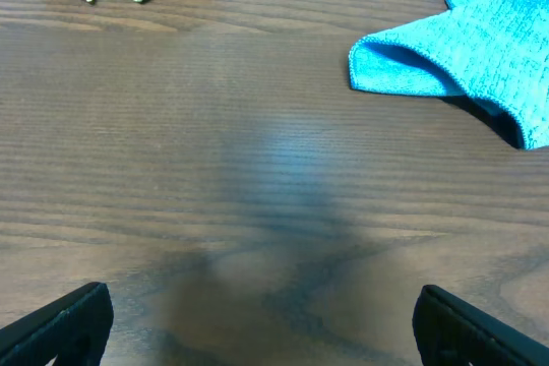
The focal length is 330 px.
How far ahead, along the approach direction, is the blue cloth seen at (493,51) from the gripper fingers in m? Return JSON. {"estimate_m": 0.217}
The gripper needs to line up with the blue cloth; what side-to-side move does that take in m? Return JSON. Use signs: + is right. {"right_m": 0.191}
